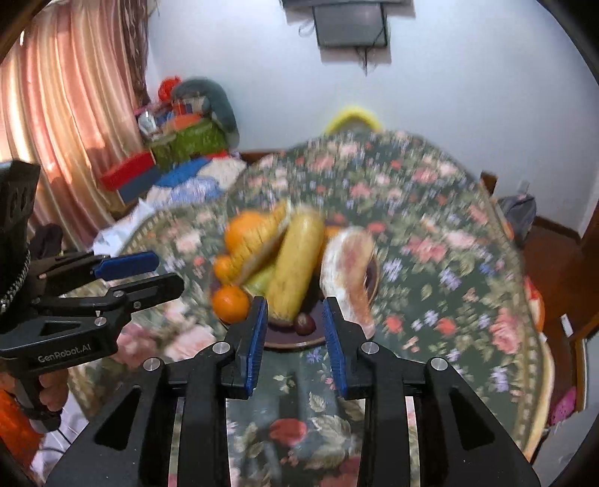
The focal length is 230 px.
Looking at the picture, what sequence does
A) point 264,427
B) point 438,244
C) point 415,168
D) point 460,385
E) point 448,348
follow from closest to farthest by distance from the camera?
point 460,385, point 264,427, point 448,348, point 438,244, point 415,168

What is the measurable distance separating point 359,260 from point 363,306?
4.1 cm

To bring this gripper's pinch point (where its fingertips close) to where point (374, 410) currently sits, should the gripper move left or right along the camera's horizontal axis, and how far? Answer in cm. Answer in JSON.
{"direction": "right", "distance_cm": 2.1}

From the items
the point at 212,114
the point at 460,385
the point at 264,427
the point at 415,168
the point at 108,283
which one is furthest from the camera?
the point at 212,114

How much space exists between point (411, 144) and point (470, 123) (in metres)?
0.940

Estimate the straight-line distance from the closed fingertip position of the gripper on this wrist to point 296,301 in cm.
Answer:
7.0

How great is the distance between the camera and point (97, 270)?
0.426 feet

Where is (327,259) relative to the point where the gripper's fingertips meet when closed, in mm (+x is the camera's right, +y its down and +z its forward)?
(29, -27, 70)

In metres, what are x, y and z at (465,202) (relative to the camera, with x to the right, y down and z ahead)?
(0.354, -0.093, 0.371)

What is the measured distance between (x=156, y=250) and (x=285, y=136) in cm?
141.8

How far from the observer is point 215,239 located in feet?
1.097

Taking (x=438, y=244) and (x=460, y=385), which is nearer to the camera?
(x=460, y=385)

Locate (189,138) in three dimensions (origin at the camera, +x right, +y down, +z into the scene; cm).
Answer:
(-69.3, -74.3, 133.3)

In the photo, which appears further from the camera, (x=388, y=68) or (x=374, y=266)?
(x=388, y=68)

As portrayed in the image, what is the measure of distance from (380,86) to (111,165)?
1.943m

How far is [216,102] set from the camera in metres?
1.340

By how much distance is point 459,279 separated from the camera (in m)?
0.223

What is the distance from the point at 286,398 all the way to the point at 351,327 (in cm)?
12.0

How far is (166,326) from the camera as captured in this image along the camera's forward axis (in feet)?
0.748

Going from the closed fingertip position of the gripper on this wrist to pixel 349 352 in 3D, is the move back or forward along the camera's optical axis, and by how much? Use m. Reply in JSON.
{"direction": "back", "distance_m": 0.054}

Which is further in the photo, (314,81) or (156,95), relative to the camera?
(156,95)

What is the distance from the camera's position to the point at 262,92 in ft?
4.312

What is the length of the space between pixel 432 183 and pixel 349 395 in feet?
1.596

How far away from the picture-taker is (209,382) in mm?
59

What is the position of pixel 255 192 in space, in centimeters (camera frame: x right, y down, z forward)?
(-8.5, -12.6, 51.3)

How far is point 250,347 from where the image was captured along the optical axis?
7.9cm

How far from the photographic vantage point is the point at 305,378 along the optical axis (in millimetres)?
175
